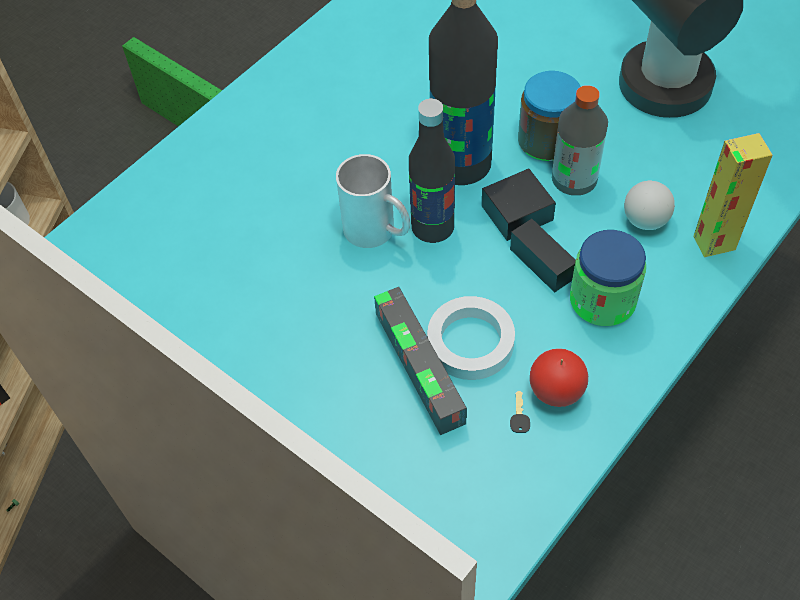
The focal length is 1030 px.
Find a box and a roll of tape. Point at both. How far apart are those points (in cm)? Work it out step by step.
Box: at (517, 202), depth ≈ 140.2 cm
Roll of tape: at (479, 312), depth ≈ 133.6 cm
Difference in the image plane ≈ 15.9 cm
Depth difference = 140.2 − 133.6 = 6.6 cm
Total distance = √(difference in the image plane² + depth difference²) = √(15.9² + 6.6²) = 17.2 cm
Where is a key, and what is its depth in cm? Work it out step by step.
Pixel: (519, 417)
Opposite edges: (520, 391), (520, 432)
Apparent span = 432 − 391 = 41 px
True span ≈ 5.3 cm
Depth = focal length × true span ÷ apparent span = 1030 × 5.3 ÷ 41 = 133.1 cm
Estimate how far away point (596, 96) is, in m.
1.332
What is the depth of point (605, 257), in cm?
127.0
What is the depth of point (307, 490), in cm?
94.6
